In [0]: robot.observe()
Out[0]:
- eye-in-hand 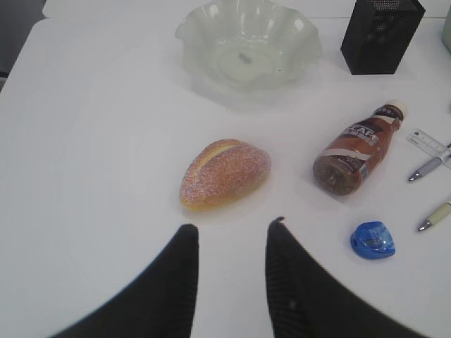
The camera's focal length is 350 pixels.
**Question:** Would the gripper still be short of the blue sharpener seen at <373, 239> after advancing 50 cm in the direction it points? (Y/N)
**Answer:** N.

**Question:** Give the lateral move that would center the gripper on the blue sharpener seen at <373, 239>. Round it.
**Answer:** 15 cm right.

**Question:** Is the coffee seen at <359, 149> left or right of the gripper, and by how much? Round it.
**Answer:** 14 cm right.

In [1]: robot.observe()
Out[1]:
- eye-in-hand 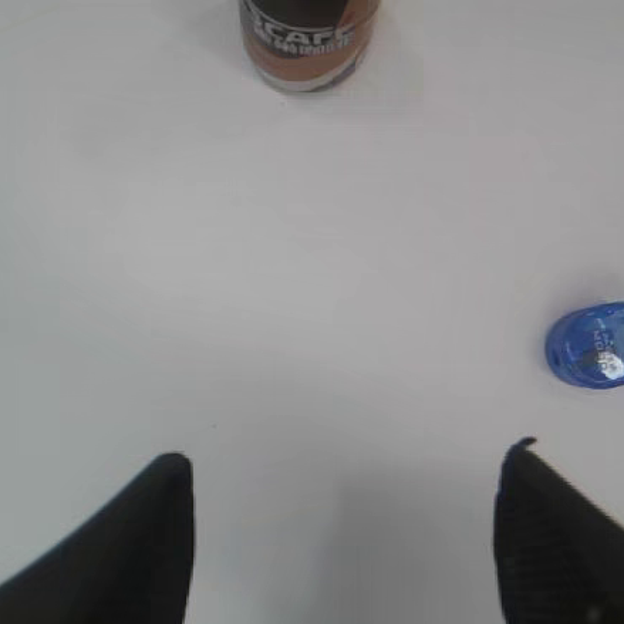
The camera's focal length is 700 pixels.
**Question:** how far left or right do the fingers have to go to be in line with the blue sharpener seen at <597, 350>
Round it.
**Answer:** 11 cm right.

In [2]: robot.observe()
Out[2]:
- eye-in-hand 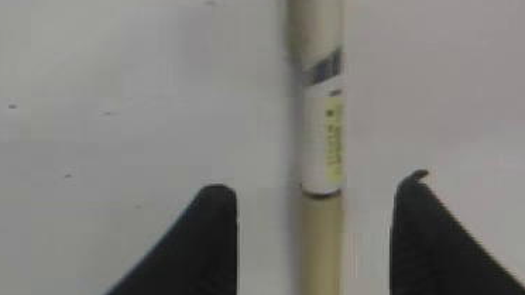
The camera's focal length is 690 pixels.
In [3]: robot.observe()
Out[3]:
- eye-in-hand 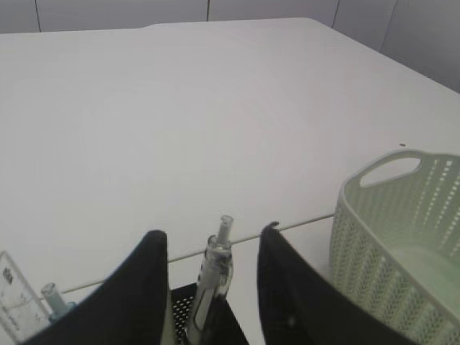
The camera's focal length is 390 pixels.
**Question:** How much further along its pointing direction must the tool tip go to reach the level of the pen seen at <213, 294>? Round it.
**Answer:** 3 cm.

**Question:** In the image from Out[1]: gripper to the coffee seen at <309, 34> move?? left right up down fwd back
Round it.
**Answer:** 1 cm left, 8 cm up, 18 cm forward.

